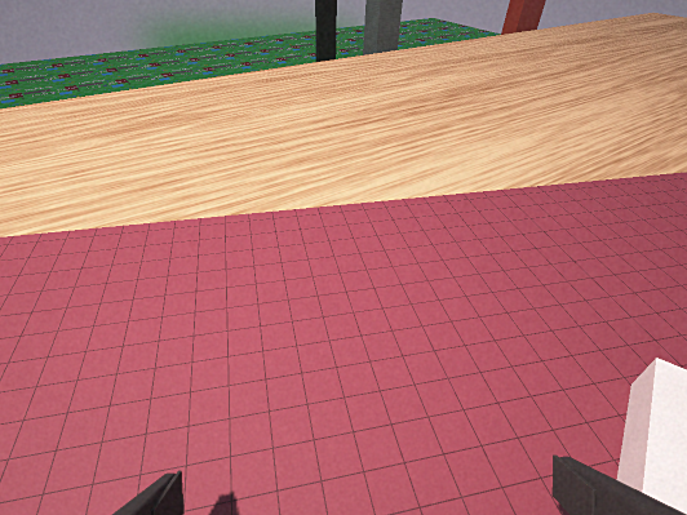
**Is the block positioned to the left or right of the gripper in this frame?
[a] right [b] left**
[a]

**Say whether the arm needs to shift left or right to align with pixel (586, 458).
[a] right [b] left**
[a]

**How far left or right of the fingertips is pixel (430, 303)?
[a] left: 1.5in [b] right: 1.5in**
[b]

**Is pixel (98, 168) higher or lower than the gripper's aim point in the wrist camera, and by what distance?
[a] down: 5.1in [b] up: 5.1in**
[b]

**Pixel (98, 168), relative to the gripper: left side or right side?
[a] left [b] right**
[a]

